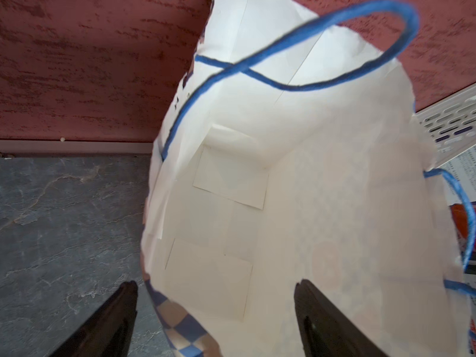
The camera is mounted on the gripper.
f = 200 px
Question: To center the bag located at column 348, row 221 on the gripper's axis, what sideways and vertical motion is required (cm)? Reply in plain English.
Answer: In gripper coordinates, pointing the fingers straight at the bag located at column 348, row 221 calls for a shift of 14.0 centimetres to the right and 4.7 centimetres down.

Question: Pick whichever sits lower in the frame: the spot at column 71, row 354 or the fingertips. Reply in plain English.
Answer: In the frame, the spot at column 71, row 354 appears lower than the fingertips.

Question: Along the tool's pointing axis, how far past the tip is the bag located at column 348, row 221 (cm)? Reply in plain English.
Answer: For the fingertips to be even with the bag, the arm must advance 10.8 centimetres.

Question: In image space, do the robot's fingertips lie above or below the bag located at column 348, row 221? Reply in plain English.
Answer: In the picture, the robot's fingertips are below the bag located at column 348, row 221.

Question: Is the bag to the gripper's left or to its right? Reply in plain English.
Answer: Aligning the TCP with the bag requires a shift to the right.

